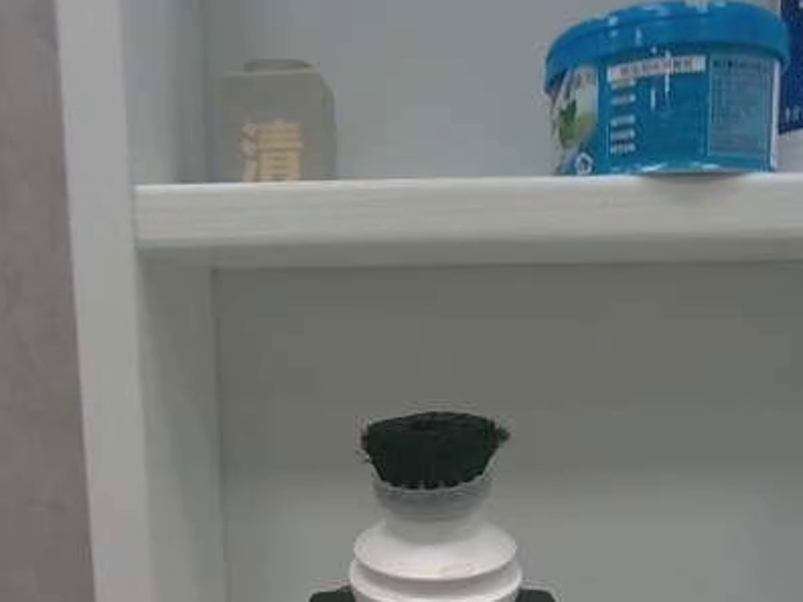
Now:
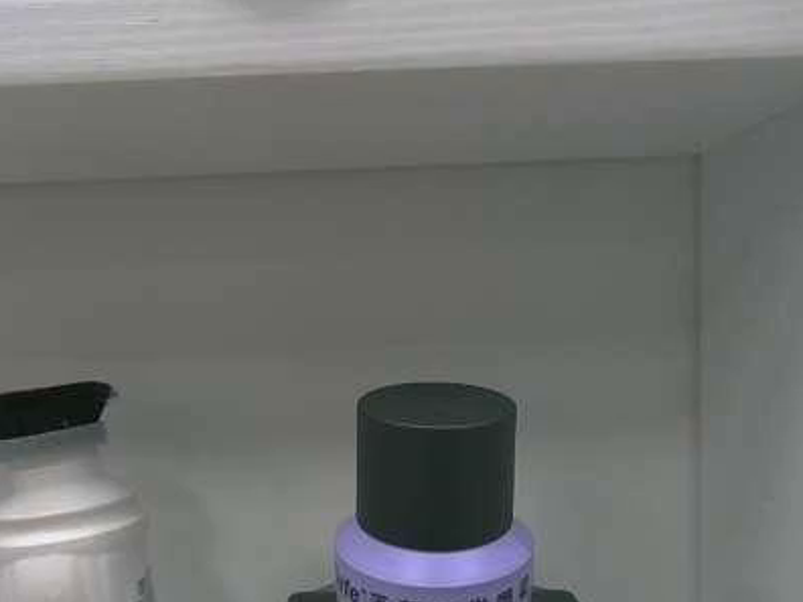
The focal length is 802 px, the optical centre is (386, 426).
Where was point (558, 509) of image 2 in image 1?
[749, 539]
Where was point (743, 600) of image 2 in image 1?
out of view
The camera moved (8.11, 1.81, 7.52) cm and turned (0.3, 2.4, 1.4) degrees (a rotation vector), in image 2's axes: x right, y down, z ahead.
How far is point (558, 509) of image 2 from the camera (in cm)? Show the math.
Same point in image 1: (749, 539)
Lens distortion: small
Without the rotation = (749, 539) rotated by (-0.3, -2.4, -1.4) degrees = (712, 533)
Parallax in x = 712 − 558 = 154 px
Pixels from centre = 712 − 386 = 326 px
Depth = (focal length × move right − pixels from centre × move ahead) / parallax = (802 × 8.11 − 326 × 7.52) / 154 = (6504.22 − 2451.52) / 154 = 4052.7 / 154 = 26.3 cm
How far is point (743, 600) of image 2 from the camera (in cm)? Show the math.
Same point in image 1: out of view, so can't triangulate
Depth ≈ 22.6 cm
